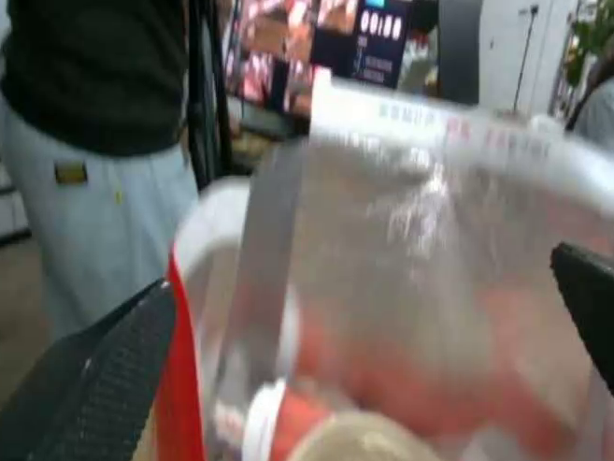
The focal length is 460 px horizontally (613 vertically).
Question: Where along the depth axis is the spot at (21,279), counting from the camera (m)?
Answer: The camera is 2.157 meters from the spot at (21,279).

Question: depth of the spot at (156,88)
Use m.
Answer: The spot at (156,88) sits about 0.776 meters away.

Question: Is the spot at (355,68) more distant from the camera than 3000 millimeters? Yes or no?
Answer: No

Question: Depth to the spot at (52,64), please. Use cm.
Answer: 70.9 centimeters, roughly.

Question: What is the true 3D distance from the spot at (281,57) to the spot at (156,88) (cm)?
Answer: 69.5 centimeters

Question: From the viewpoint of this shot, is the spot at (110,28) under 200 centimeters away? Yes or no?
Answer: Yes

